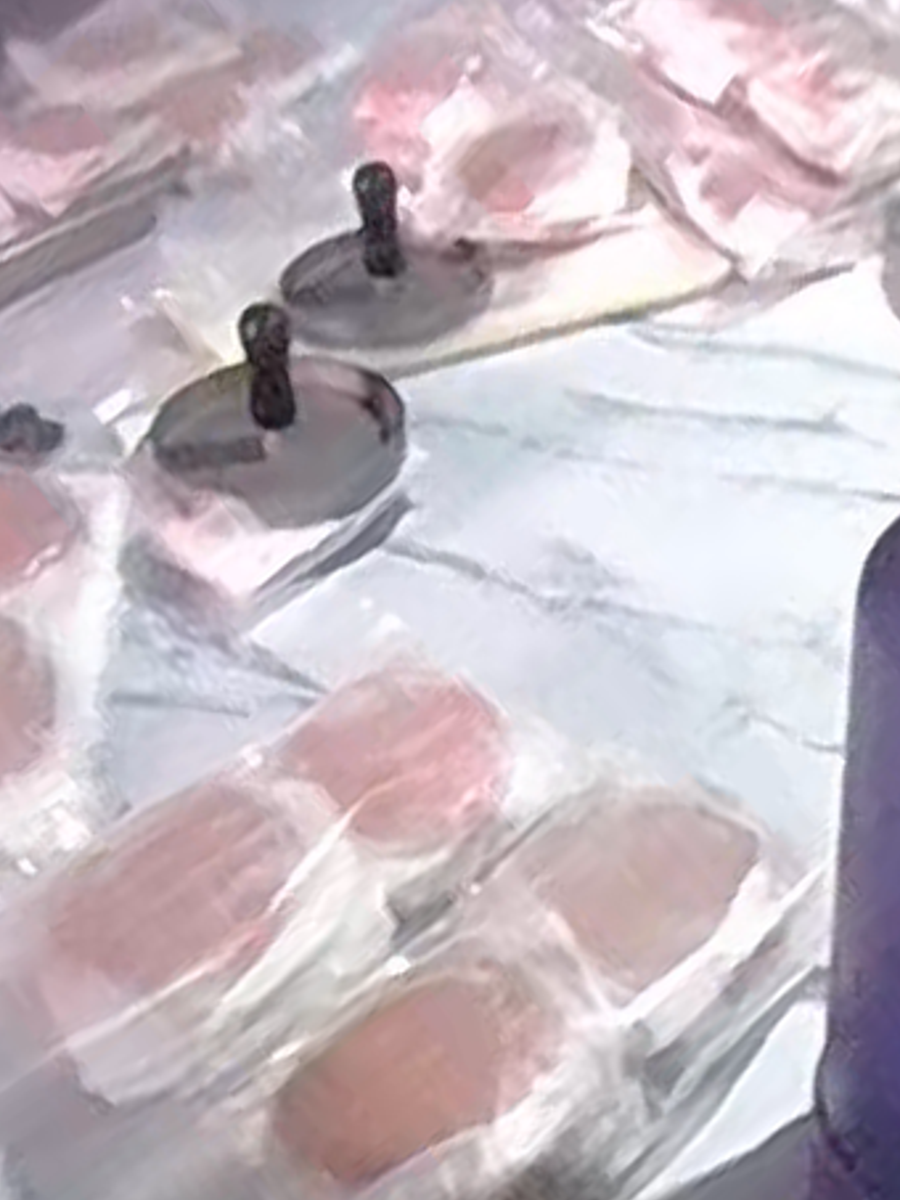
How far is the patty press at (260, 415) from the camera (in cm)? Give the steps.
Opposite edges: (194, 381), (372, 504)
True size ≈ 9.8 cm
Apparent size = √((372 - 194)² + (504 - 381)²) = 216 px
Focal length ≈ 1910 px
Depth = focal length × true size / apparent size = 1910 × 9.8 / 216 = 86.7 cm
